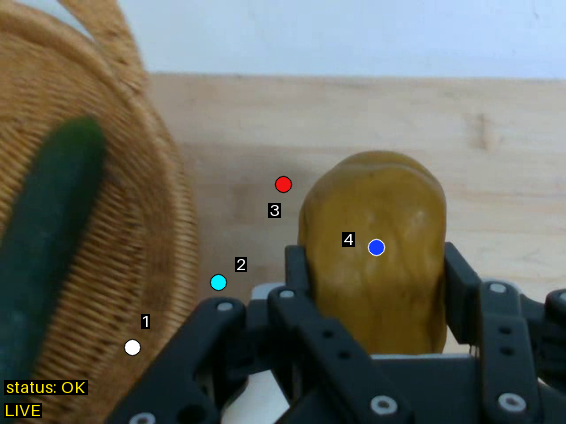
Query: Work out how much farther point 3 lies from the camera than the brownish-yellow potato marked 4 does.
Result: 15.6cm
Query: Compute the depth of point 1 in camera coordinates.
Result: 30.0cm
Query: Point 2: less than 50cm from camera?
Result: yep
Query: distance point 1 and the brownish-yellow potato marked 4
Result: 18.7cm
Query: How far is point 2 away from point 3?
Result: 7.0cm
